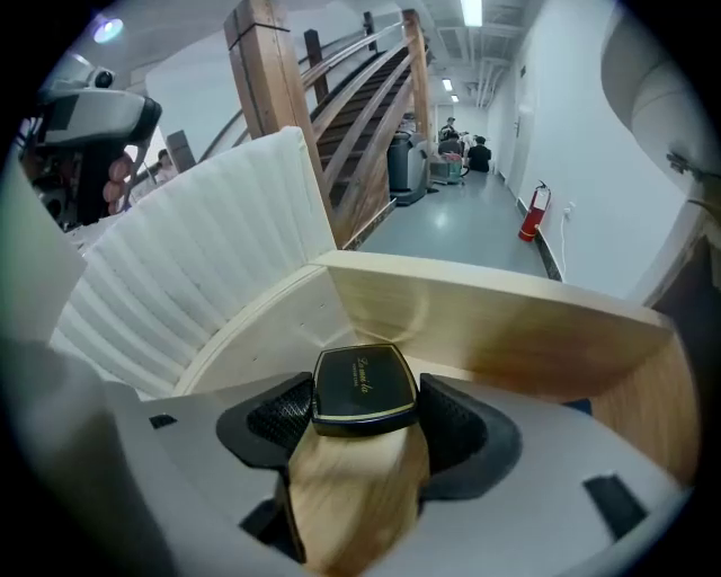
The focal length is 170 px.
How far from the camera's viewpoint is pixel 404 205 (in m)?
1.753

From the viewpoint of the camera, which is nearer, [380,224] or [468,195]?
[380,224]

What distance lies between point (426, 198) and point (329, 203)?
169.1 cm

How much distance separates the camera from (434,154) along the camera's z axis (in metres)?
1.978

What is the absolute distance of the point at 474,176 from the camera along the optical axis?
2.645 m

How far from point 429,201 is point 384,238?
98.7 centimetres

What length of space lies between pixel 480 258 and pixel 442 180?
1883 millimetres

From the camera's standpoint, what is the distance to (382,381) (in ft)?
0.286

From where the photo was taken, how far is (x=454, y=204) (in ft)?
5.641

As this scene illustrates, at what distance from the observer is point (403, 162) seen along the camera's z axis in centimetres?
140.6

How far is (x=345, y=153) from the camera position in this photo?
738 mm

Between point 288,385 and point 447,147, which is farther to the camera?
point 447,147

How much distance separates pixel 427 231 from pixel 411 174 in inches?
28.30

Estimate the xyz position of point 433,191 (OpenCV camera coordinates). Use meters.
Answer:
(0.910, -1.375, 2.035)

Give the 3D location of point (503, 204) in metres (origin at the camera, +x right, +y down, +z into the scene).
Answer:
(1.719, -1.104, 1.666)

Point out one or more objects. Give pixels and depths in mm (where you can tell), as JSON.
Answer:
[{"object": "black-capped perfume bottle", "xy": [358, 389], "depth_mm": 85}, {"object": "open drawer", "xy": [507, 330]}]

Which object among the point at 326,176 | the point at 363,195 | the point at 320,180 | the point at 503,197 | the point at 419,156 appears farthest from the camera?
the point at 503,197

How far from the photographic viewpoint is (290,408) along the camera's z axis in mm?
66
